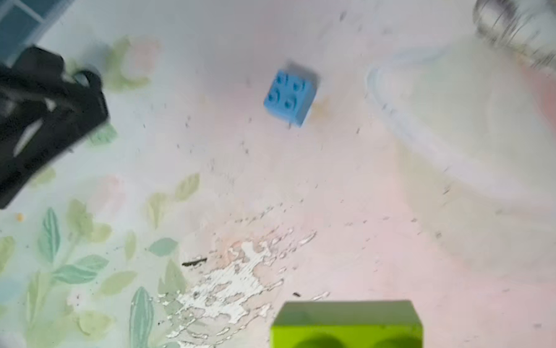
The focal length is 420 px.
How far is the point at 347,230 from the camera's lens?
32.4cm

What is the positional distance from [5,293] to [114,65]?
0.219 metres

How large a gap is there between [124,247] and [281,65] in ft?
0.662

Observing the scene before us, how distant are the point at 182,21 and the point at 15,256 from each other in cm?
25.4

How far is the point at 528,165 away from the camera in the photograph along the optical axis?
0.958 feet

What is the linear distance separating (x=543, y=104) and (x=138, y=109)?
1.142 feet

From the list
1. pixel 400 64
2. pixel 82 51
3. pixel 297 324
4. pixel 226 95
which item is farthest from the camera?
pixel 82 51

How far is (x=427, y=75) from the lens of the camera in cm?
33.6

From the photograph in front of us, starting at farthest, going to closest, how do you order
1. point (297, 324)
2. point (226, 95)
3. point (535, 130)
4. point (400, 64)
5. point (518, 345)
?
point (226, 95) → point (400, 64) → point (535, 130) → point (518, 345) → point (297, 324)

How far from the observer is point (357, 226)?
0.322 m

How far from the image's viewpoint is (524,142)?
11.69 inches

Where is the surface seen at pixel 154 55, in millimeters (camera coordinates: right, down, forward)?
(-111, -101, 428)

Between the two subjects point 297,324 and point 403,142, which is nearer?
point 297,324

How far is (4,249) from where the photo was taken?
423mm

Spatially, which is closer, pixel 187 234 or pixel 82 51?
pixel 187 234

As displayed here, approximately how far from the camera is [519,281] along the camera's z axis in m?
0.273

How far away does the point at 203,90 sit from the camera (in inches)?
15.72

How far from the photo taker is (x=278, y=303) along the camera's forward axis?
0.326 m

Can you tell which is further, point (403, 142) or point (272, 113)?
point (272, 113)

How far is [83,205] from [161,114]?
4.11 inches

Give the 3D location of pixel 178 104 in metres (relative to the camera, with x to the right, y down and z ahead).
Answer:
(-0.086, -0.056, 0.404)

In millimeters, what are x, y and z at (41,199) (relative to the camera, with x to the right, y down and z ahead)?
(-214, 25, 424)

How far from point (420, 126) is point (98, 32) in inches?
12.97
